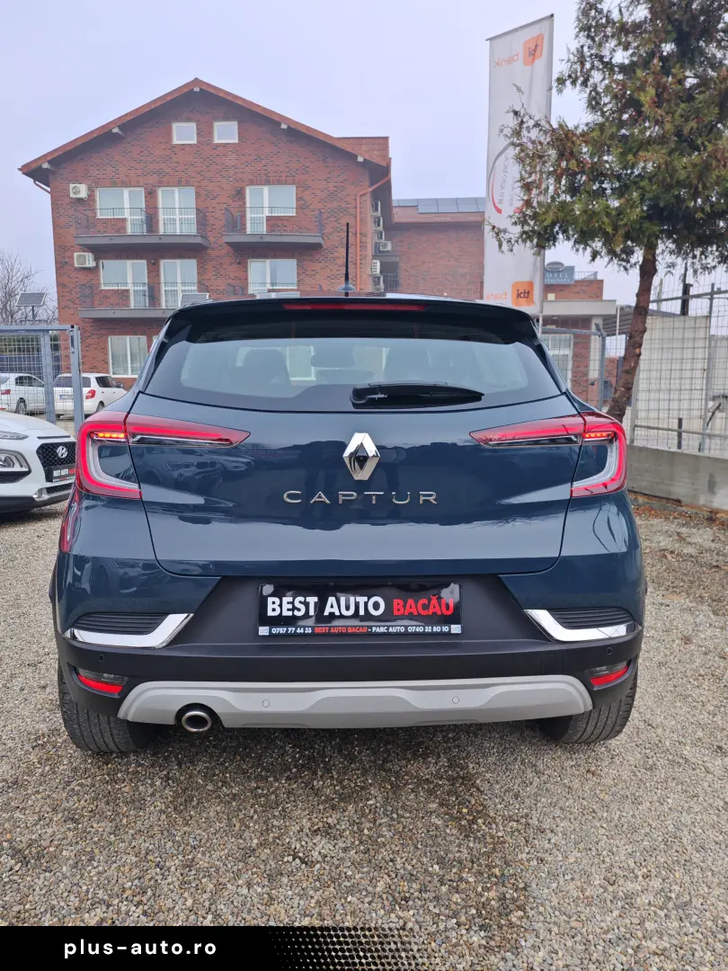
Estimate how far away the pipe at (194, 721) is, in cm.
195.0
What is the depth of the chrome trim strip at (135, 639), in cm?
187.7
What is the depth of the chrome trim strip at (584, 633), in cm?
195.3
